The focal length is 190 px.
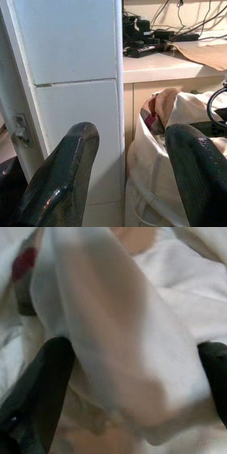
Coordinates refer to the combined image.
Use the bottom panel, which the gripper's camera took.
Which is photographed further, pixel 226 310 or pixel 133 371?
pixel 226 310

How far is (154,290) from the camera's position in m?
0.079

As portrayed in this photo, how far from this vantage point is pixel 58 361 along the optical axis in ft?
0.251

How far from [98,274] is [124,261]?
0.012 metres

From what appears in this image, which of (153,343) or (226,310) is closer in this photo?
(153,343)

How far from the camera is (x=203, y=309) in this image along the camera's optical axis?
0.097m

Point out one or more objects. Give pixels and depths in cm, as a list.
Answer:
- pale clothes (124, 336): 7.6 cm

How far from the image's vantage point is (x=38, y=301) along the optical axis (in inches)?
3.77

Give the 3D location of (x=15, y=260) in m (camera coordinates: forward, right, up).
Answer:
(0.111, -0.057, 0.046)

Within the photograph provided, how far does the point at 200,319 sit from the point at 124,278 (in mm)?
46

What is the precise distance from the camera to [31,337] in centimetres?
12.3

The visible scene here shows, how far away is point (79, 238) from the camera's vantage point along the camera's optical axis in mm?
74

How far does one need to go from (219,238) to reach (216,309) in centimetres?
5.0

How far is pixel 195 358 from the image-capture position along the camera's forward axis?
0.081 m

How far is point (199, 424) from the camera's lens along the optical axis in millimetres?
79

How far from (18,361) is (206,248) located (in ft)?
0.461

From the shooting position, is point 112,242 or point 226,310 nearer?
point 112,242

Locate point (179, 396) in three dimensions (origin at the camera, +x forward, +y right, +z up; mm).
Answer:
(78, 27, -23)
